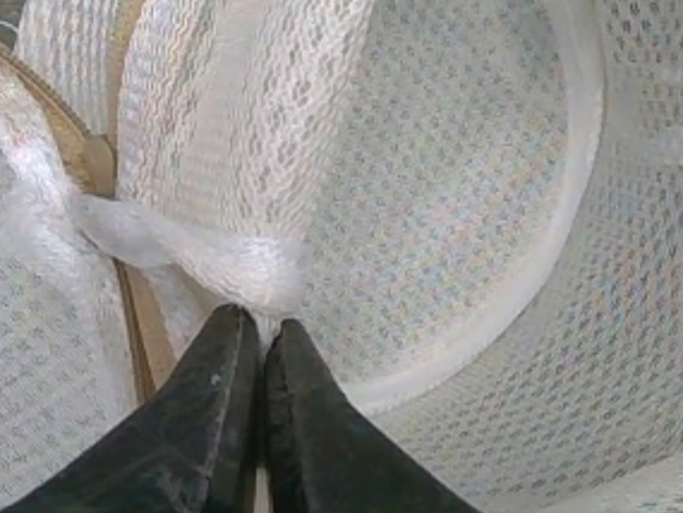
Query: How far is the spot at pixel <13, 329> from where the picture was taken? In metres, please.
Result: 0.180 metres
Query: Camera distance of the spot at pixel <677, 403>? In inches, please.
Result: 8.5 inches
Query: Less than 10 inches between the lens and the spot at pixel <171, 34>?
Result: Yes
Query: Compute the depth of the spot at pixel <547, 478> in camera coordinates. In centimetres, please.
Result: 21.8 centimetres
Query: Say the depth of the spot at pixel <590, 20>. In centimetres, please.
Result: 26.4 centimetres
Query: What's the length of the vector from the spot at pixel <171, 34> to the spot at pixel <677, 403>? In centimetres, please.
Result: 13.1 centimetres
